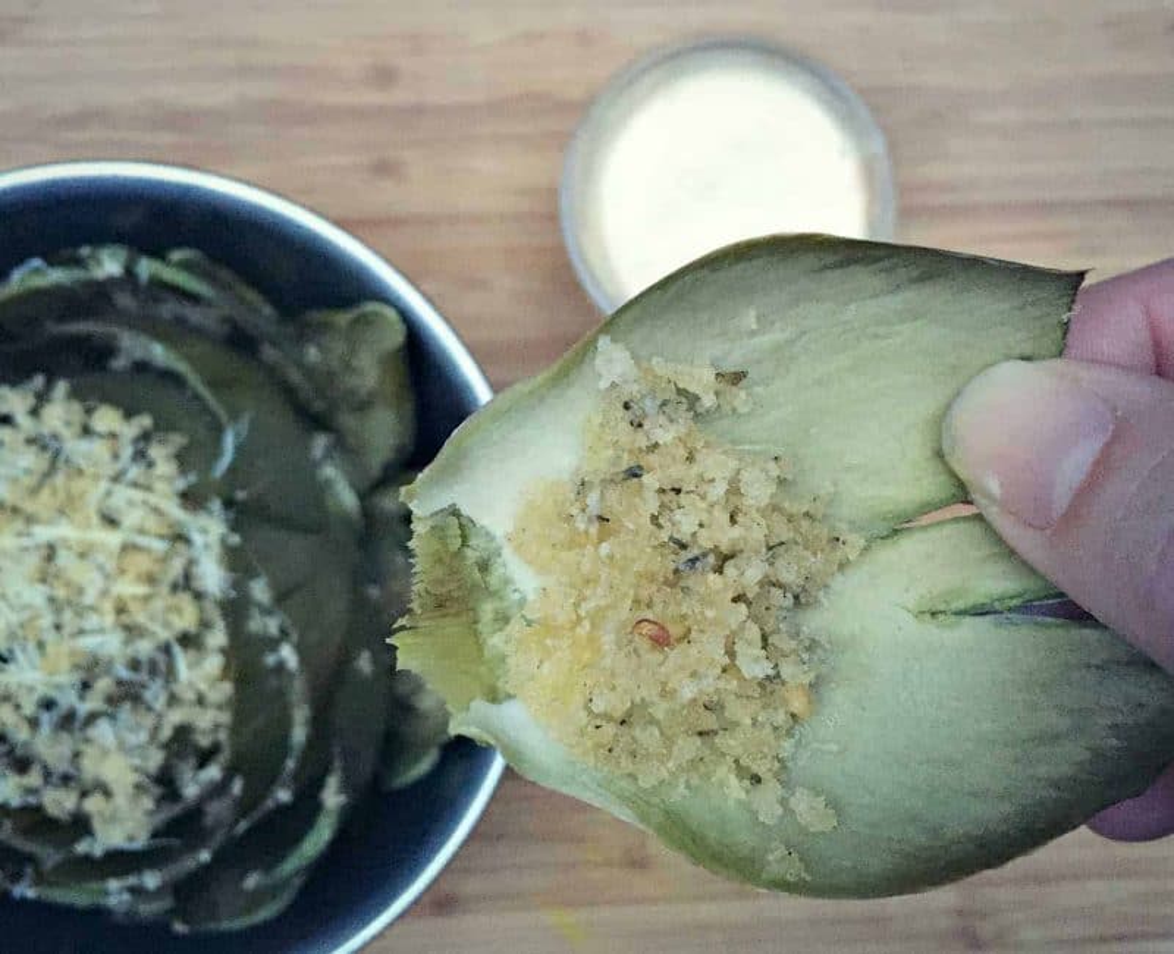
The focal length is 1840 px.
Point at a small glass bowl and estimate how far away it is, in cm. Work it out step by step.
Pixel: (644, 85)
Opposite edges: (559, 185), (865, 106)
Apparent size = sqrt((865 - 559)**2 + (185 - 106)**2) = 316 px
True size ~ 6.1 cm
Distance = focal length * true size / apparent size = 1840 * 6.1 / 316 = 35.5 cm
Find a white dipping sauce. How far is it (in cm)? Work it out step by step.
Pixel: (713, 163)
Opposite edges: (578, 207), (878, 137)
Apparent size = sqrt((878 - 578)**2 + (207 - 137)**2) = 308 px
True size ~ 6.2 cm
Distance = focal length * true size / apparent size = 1840 * 6.2 / 308 = 37.0 cm
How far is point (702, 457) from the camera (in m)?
0.25
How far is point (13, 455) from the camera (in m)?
0.33
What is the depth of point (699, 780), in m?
0.25
